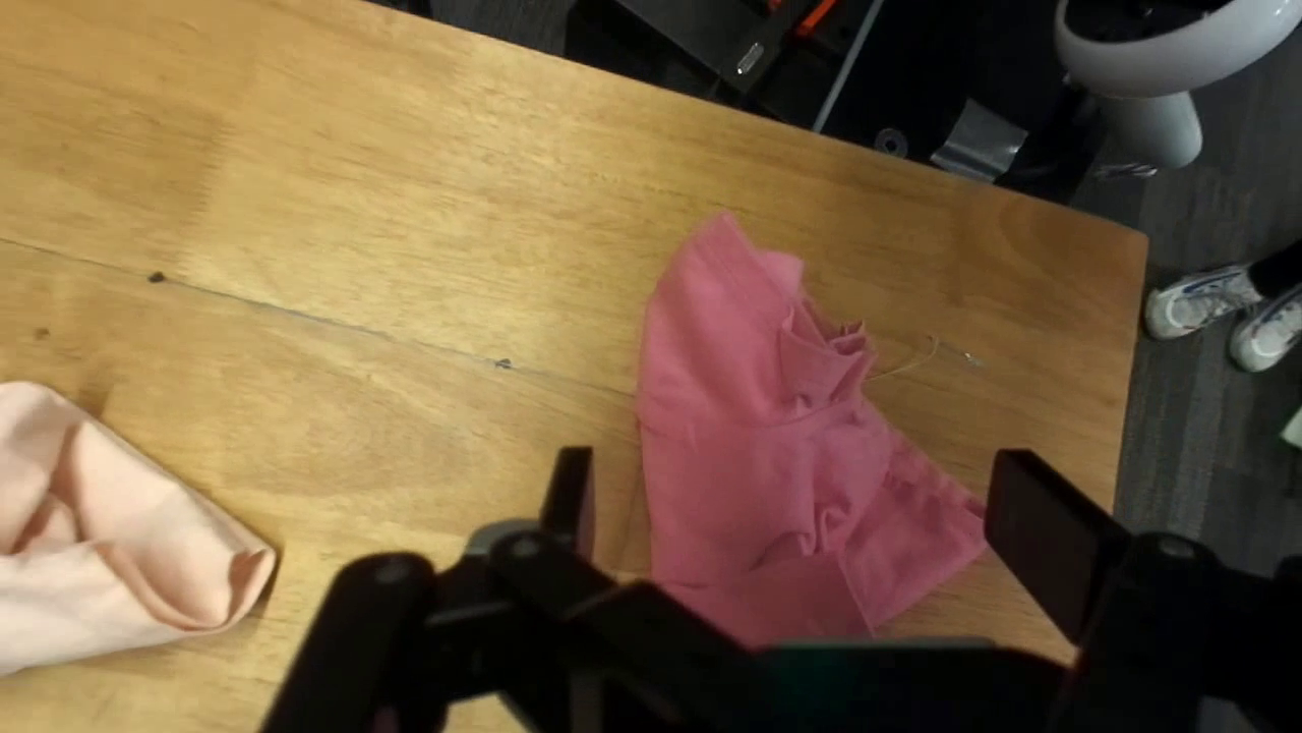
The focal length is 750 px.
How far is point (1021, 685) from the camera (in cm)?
8.9
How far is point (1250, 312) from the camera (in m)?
1.283
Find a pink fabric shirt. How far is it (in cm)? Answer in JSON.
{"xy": [816, 525], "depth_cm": 28.3}
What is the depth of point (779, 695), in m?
0.076
